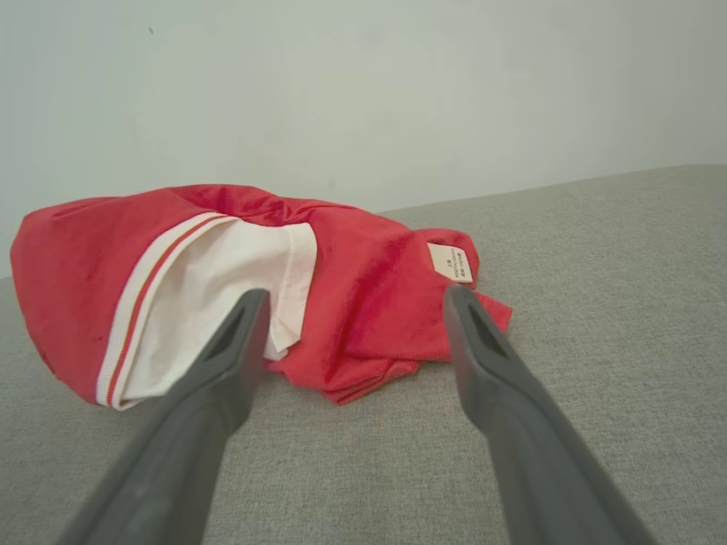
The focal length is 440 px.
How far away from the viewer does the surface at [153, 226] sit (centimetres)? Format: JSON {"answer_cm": 26.2}
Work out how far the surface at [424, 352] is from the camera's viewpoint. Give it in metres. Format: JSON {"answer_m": 0.236}
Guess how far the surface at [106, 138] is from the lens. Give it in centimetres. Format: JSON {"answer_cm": 66.0}
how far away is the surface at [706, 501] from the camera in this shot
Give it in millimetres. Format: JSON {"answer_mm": 162}
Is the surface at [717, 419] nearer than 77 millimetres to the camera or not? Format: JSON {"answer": false}
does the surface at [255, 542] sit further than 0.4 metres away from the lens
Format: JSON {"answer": false}
